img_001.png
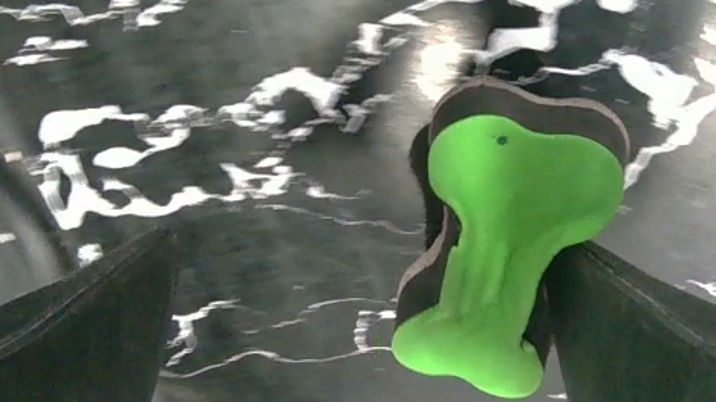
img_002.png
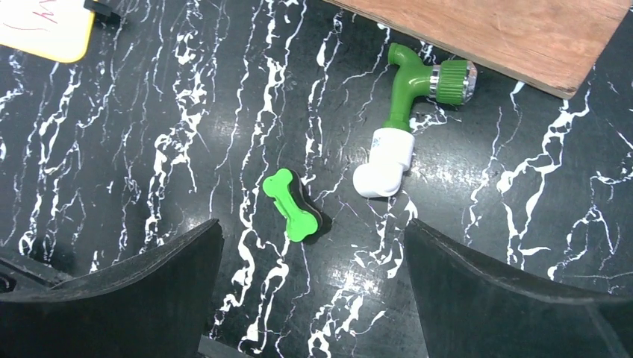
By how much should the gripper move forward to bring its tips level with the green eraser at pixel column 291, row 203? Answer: around 11.1cm
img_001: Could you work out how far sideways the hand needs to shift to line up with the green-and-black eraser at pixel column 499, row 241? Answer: 3.3cm right
